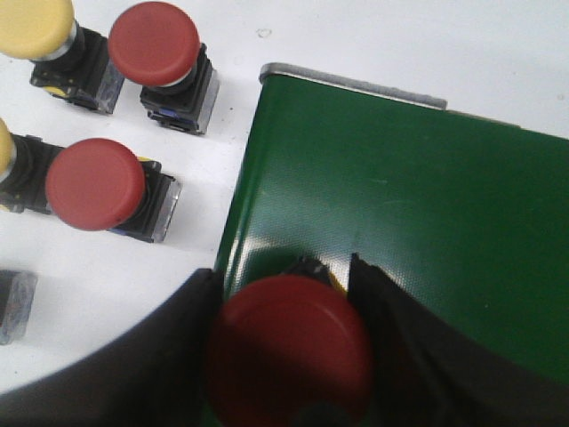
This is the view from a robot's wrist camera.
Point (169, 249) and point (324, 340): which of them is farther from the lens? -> Of point (169, 249) and point (324, 340), the one with the larger depth is point (169, 249).
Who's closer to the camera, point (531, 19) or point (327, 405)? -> Comparing how far point (531, 19) and point (327, 405) are from the camera, the nearer is point (327, 405).
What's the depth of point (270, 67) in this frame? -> Judging by eye, point (270, 67) is 18.9 cm from the camera.
